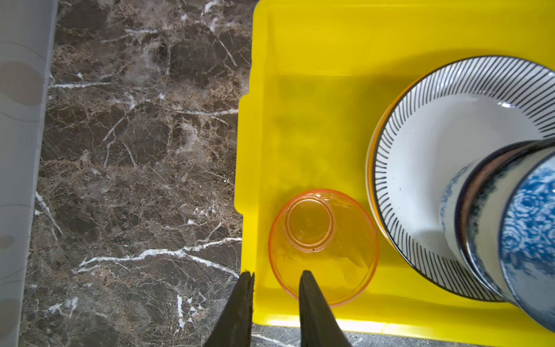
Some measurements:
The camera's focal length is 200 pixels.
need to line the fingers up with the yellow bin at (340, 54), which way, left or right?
Confirmed: right.
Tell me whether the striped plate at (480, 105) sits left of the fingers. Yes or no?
No
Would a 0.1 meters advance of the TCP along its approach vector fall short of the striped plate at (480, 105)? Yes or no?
Yes
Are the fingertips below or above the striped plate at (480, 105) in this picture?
The fingertips appear below the striped plate at (480, 105) in the picture.
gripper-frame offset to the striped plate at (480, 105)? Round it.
Move 21 centimeters right, 6 centimeters up and 14 centimeters forward.
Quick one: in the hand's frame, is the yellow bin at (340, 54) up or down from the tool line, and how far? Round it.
The TCP, moving up or down in the gripper frame to center on the yellow bin at (340, 54), needs to go 10 centimeters up.
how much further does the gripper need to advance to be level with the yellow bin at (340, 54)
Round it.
Roughly 17 centimeters.
